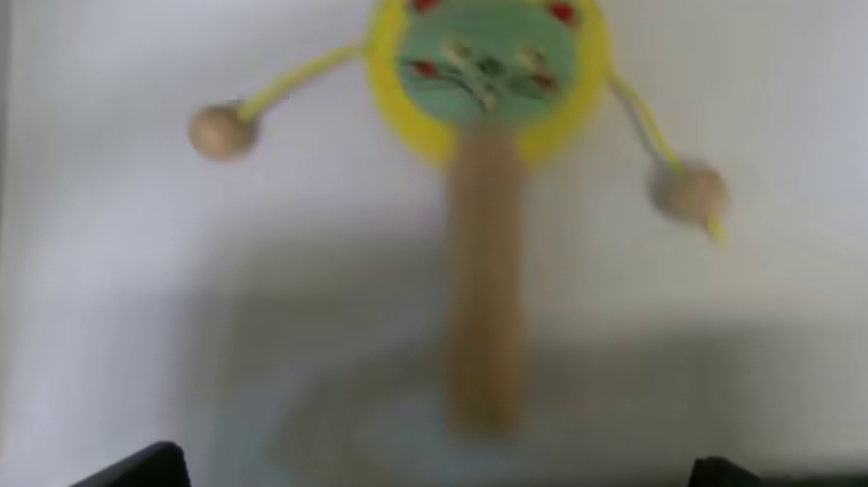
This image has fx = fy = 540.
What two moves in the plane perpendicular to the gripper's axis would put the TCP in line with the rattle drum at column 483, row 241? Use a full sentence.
To center the rattle drum at column 483, row 241 on the tool axis, the gripper moves 8 mm to the right and 29 mm up.
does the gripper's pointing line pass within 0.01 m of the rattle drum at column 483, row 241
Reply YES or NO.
NO
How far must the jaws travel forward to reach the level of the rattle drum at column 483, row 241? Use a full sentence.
Along where the gripper points, the separation between its tips and the rattle drum at column 483, row 241 is 35 mm.
